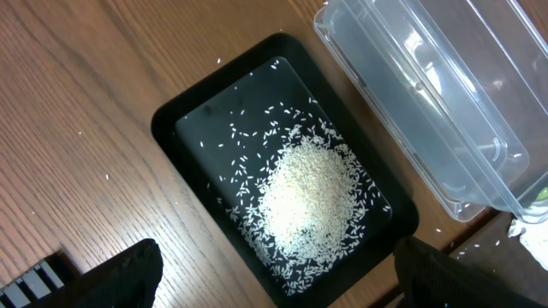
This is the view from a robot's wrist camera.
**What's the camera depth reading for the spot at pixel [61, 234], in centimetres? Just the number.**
29.7

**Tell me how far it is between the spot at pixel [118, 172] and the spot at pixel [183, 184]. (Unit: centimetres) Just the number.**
7.2

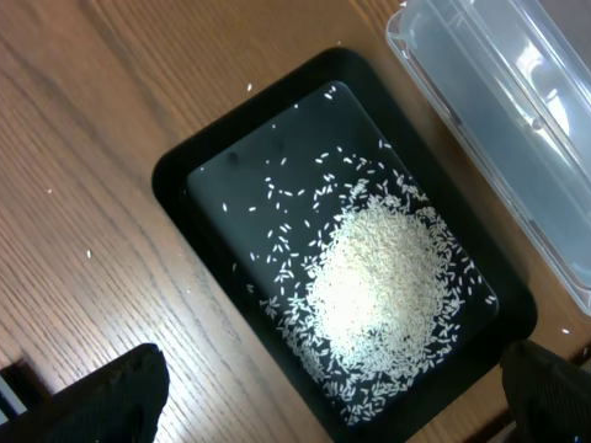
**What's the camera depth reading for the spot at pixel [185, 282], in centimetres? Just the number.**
32.3

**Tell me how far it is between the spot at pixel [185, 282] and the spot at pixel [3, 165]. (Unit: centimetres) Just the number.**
16.4

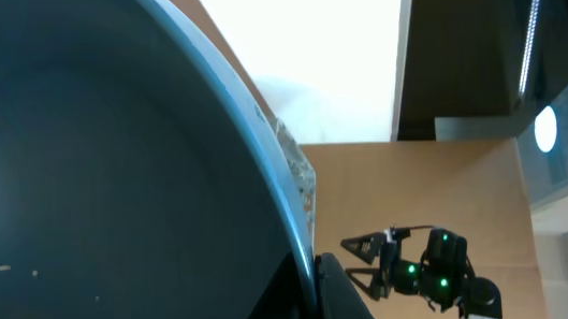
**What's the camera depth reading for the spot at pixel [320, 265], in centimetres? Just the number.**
8.1

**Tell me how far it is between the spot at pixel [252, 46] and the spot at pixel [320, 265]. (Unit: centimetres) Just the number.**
72.1

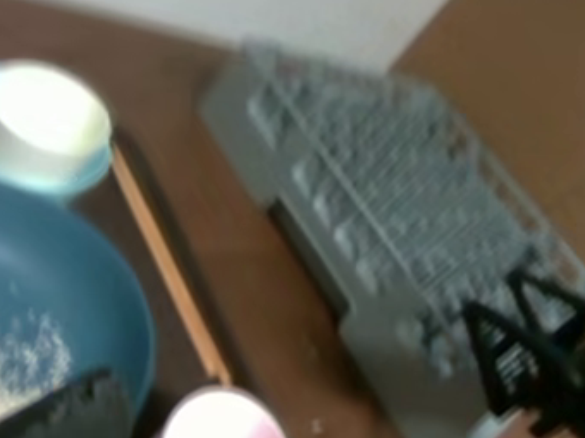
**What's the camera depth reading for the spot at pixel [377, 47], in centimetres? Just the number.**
103.1

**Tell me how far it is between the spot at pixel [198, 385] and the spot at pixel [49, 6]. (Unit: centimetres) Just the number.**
44.8

